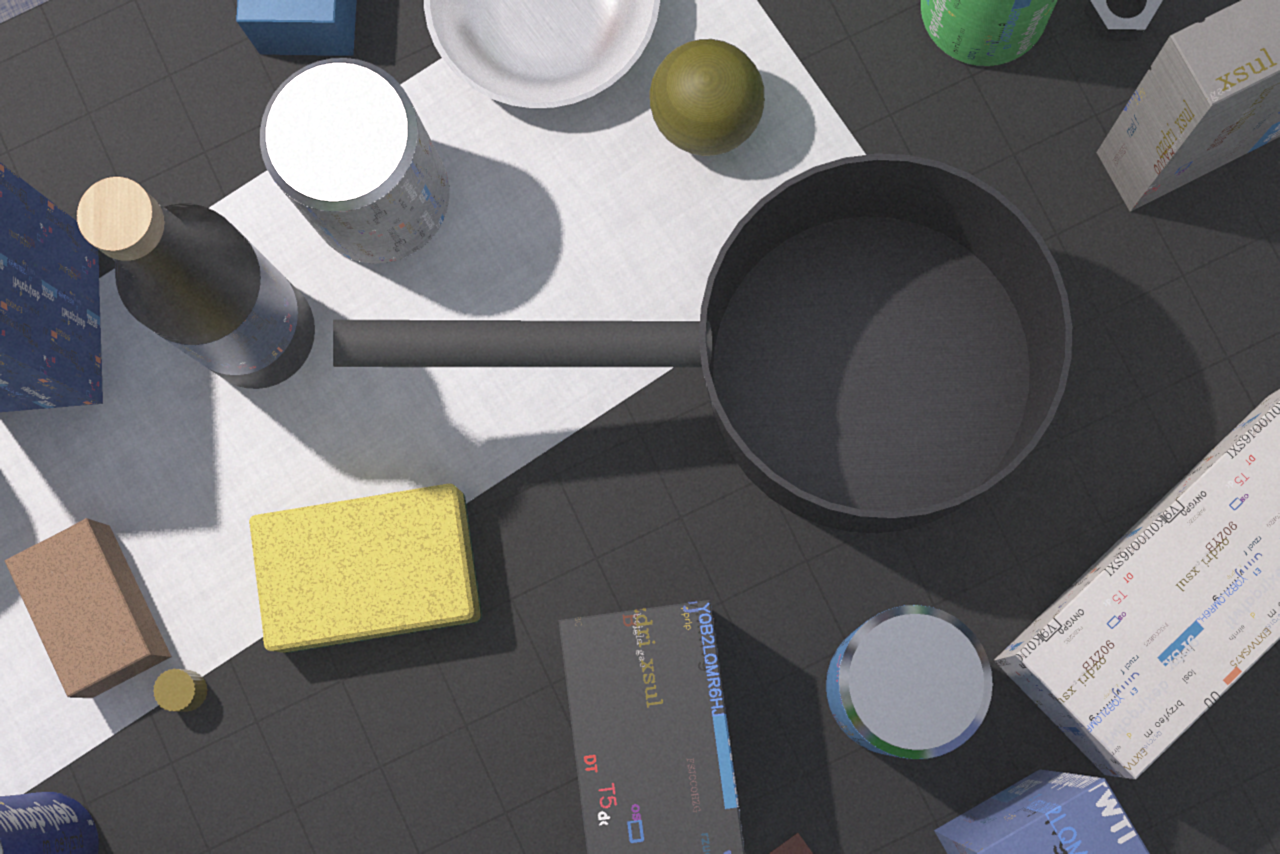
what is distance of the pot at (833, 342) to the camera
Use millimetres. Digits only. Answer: 968
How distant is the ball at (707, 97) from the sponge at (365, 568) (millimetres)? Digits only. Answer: 284
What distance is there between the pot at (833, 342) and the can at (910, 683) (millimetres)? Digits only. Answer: 211
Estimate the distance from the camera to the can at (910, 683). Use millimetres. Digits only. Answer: 824
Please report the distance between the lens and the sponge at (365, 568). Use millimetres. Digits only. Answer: 931
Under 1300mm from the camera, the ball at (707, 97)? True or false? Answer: True.
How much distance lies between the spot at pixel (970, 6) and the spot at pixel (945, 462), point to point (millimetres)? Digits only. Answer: 223
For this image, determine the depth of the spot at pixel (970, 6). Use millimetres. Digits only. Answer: 917
